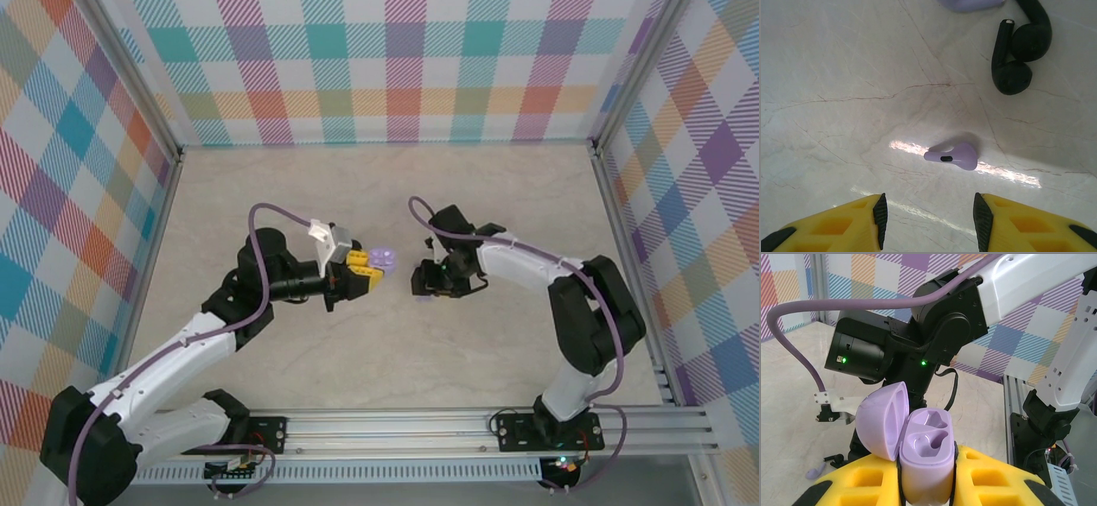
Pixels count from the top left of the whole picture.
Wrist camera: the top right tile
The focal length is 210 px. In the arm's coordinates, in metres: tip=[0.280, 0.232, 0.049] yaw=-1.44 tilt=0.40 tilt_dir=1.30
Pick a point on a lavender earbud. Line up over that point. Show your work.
Lavender earbud: pixel (952, 156)
Where the gripper would land: (952, 164)
Gap right in the picture ≈ 0.003 m
Gap up in the picture ≈ 0.013 m
Picture right, in the arm's axes = (cos(yaw), sin(yaw)) = (cos(-1.44), sin(-1.44)) = (0.130, -0.991)
Picture up, in the arm's axes = (-sin(yaw), cos(yaw)) = (0.991, 0.130)
Move = gap right × picture right + gap up × picture up = 0.003 × (0.130, -0.991) + 0.013 × (0.991, 0.130) = (0.013, -0.001) m
Goal = tip + move = (0.280, 0.232) + (0.013, -0.001) = (0.293, 0.231) m
Length of the move = √(0.013² + (-0.001)²) = 0.013 m
Lined up already (within 0.02 m)? 0.013 < 0.02, so yes
